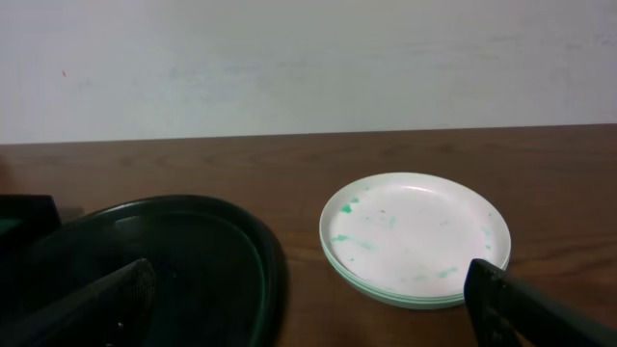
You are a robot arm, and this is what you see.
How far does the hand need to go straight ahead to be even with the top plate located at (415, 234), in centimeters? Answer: 20.2
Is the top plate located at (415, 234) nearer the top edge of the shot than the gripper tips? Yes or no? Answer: Yes
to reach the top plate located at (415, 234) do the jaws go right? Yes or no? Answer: Yes
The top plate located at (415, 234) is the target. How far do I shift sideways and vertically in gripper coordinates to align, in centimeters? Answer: 11.4 right, then 12.6 down
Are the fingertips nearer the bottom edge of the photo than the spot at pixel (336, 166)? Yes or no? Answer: Yes
